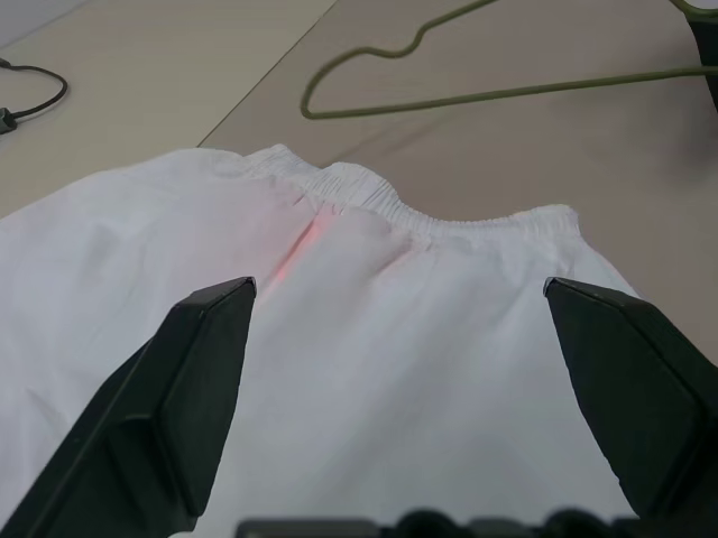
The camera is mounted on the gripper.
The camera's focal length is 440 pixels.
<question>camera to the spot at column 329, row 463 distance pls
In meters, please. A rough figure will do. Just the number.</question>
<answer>0.17</answer>
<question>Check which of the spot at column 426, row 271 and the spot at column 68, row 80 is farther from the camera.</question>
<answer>spot at column 68, row 80</answer>
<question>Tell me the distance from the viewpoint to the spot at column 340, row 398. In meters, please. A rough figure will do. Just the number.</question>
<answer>0.18</answer>
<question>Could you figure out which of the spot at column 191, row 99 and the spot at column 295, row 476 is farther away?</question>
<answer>spot at column 191, row 99</answer>
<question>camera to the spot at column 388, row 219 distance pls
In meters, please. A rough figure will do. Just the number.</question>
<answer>0.25</answer>
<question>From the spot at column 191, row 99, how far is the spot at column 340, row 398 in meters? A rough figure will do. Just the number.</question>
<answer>0.35</answer>
